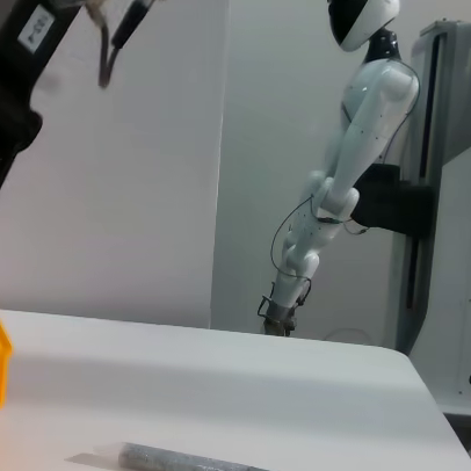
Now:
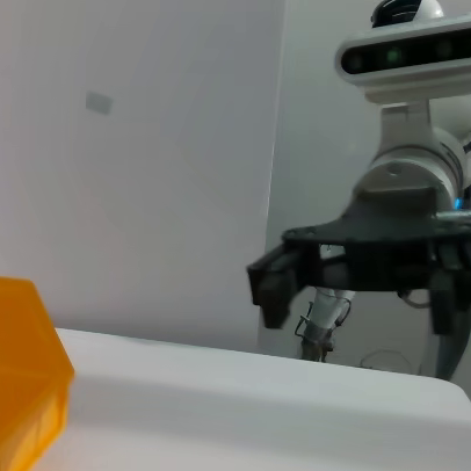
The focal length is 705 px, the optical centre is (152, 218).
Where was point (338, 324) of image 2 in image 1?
[299, 303]
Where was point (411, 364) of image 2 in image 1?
[372, 341]
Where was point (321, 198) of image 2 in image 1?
[283, 180]
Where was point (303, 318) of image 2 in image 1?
[265, 298]
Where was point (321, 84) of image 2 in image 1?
[281, 66]
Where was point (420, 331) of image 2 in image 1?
[381, 308]
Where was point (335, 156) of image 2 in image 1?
[296, 137]
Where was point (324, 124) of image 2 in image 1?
[284, 106]
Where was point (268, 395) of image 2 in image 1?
[216, 367]
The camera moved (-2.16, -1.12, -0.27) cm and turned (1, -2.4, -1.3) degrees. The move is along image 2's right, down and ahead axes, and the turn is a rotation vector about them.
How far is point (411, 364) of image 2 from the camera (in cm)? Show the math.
In image 1: (372, 341)
Lens distortion: small
With the camera's turn undone = (372, 341) rotated by (-1, 2.4, 1.3) degrees = (403, 361)
Disparity in x = 403 − 411 = -8 px, too small to triangulate
Estimated depth ≈ 211.4 cm
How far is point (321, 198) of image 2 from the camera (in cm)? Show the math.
In image 1: (283, 180)
Lens distortion: small
With the camera's turn undone = (283, 180) rotated by (-1, 2.4, 1.3) degrees = (314, 195)
Disparity in x = 314 − 321 = -7 px, too small to triangulate
Estimated depth ≈ 227.2 cm
